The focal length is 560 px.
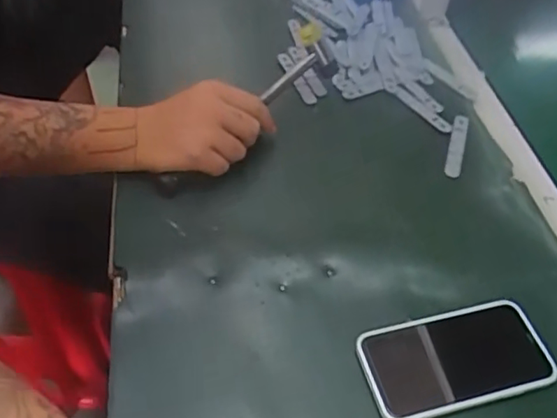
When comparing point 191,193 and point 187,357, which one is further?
point 191,193

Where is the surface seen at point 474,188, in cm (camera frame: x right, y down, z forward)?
(19.3, -2.0, 55.4)

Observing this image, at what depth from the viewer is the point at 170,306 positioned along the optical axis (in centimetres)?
45.0

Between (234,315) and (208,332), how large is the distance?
27mm

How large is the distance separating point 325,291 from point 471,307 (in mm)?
122

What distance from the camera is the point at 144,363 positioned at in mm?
411

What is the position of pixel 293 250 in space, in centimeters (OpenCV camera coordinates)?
(1.3, 3.7, 50.0)

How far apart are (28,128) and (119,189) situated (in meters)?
0.094

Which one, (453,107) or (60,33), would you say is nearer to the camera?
(453,107)

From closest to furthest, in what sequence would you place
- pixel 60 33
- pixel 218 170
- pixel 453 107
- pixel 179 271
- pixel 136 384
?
pixel 136 384, pixel 179 271, pixel 218 170, pixel 453 107, pixel 60 33

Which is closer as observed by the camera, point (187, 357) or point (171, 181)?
point (187, 357)

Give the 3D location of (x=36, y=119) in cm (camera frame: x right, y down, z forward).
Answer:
(-21.4, -7.9, 49.6)

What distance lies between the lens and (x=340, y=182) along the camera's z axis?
1.865ft

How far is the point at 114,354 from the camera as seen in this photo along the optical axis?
40.8cm

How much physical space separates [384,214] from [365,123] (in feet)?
0.437

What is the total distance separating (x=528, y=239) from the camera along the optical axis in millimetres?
520

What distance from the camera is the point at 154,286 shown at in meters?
0.473

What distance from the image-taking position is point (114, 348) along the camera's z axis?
0.409 meters

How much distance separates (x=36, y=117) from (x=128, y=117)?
0.079 meters

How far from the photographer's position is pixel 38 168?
51.4 centimetres

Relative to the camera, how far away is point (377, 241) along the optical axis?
0.513m

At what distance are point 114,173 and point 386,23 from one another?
41.9cm

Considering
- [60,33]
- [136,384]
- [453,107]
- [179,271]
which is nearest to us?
[136,384]
